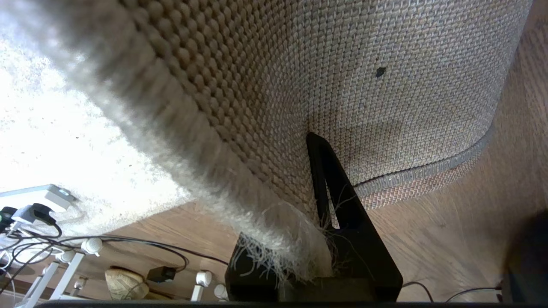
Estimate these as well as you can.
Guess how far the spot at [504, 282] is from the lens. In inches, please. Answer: roughly 23.7 inches
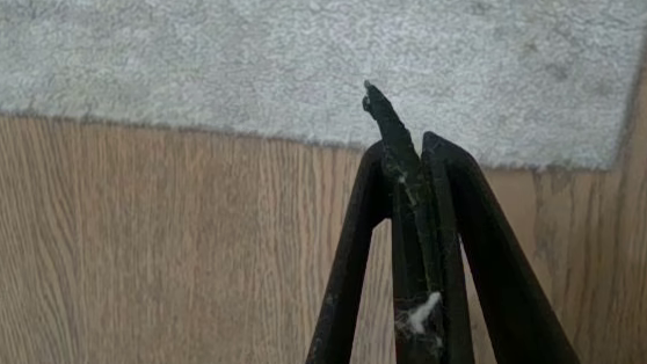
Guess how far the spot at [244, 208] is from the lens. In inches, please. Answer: roughly 20.3 inches
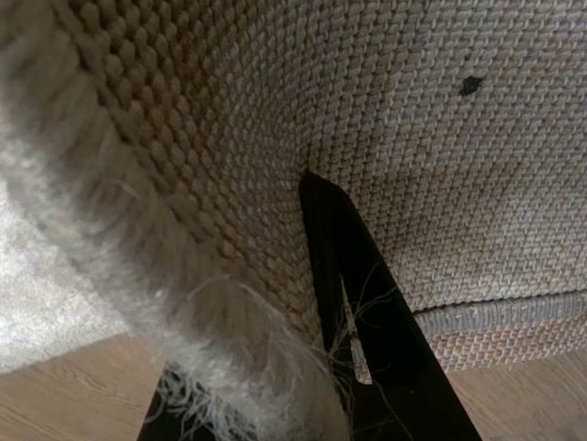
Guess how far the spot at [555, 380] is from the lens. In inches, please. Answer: roughly 19.6 inches
